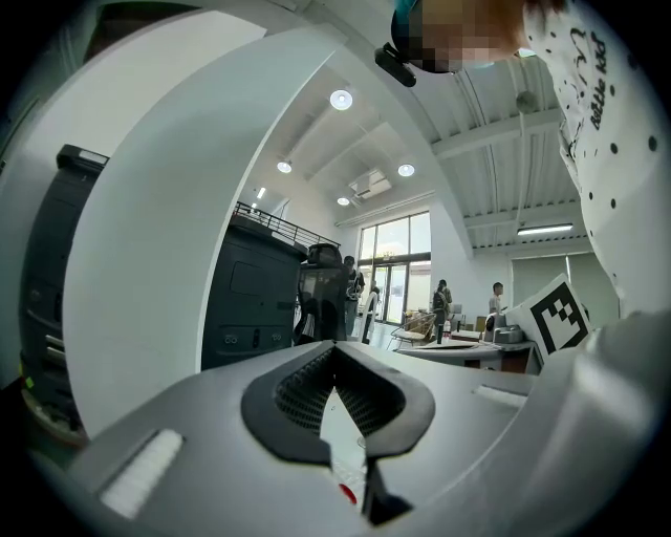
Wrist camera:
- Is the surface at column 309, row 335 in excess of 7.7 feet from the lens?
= no
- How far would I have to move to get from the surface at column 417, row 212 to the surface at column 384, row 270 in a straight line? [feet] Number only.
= 8.1
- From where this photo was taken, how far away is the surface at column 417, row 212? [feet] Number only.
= 16.9
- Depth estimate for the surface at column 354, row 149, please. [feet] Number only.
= 14.6
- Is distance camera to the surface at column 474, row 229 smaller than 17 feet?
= yes
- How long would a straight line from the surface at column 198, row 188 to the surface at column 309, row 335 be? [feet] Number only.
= 3.5
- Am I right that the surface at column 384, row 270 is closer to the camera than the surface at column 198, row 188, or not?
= no
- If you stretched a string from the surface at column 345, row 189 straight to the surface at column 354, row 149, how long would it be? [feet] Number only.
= 6.8
